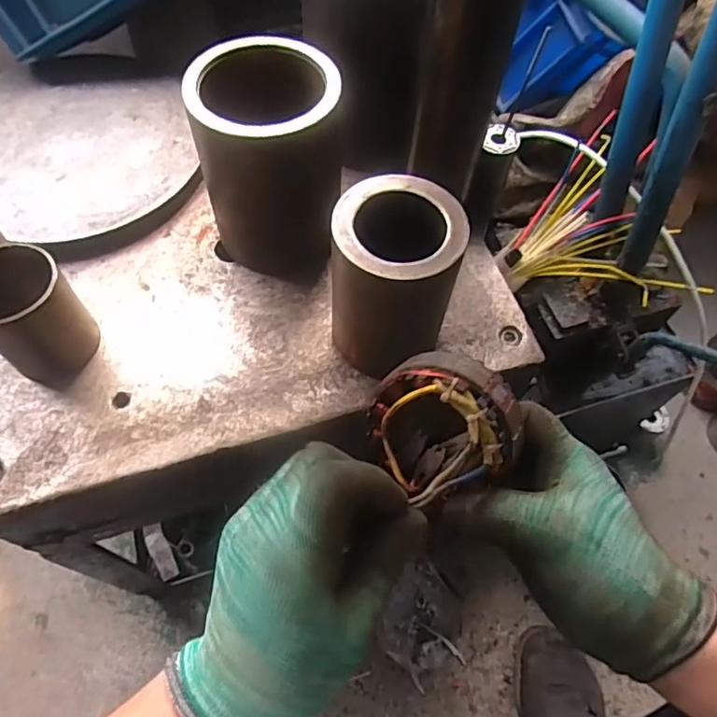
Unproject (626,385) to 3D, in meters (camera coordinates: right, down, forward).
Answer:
(0.329, 0.033, 0.677)

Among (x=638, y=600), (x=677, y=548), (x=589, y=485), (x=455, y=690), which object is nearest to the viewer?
(x=638, y=600)

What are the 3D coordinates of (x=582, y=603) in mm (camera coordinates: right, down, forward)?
(110, 121, 272)

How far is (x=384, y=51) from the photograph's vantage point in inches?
18.30

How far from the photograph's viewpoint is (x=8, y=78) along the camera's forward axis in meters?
0.577

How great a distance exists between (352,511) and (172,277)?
0.328 metres

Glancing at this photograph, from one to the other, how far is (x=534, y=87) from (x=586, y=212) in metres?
0.195

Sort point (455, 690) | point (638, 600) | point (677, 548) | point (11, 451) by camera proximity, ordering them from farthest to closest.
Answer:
point (677, 548) > point (455, 690) > point (11, 451) > point (638, 600)

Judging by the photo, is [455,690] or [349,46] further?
[455,690]

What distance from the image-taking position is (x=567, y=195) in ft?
1.933

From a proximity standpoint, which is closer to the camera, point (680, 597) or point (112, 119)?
point (680, 597)

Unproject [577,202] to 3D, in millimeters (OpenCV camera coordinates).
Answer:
(232, -166, 585)

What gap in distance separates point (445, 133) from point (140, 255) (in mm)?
289

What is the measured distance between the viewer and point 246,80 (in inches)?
16.53

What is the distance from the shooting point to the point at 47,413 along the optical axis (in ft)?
1.405

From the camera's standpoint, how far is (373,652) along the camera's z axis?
2.456 ft

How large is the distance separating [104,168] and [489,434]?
449 millimetres

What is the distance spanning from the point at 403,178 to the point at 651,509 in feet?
2.419

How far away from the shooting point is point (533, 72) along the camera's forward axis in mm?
664

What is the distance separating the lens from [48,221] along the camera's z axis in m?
0.493

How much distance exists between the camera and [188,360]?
45.2cm

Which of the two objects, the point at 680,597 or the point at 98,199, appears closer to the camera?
the point at 680,597

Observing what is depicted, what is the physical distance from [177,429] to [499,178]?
14.14 inches
